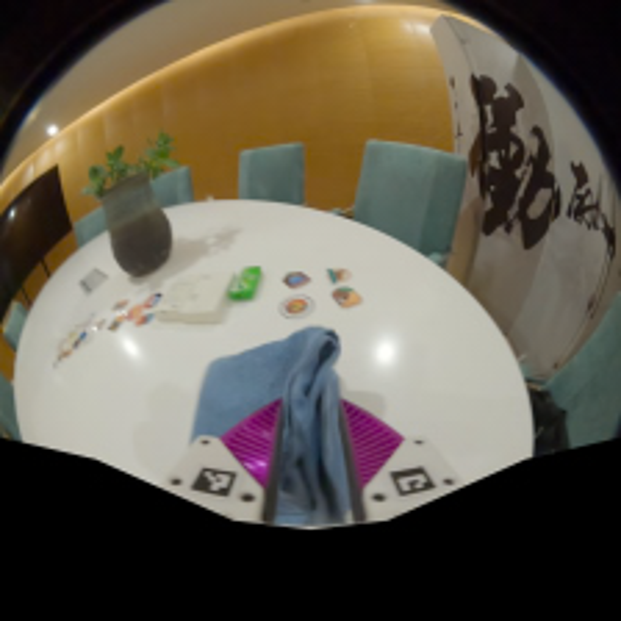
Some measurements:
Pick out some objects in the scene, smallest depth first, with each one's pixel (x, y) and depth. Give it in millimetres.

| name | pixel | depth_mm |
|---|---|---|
| round coaster | [295, 306] | 411 |
| colorful sticker | [347, 298] | 413 |
| white box | [198, 298] | 414 |
| green packet | [245, 284] | 439 |
| colorful sticker | [336, 275] | 468 |
| colorful sticker | [295, 278] | 474 |
| colorful sticker | [153, 300] | 477 |
| dark grey vase | [140, 228] | 484 |
| teal chair | [408, 192] | 816 |
| teal chair | [267, 173] | 1276 |
| teal chair | [176, 187] | 1423 |

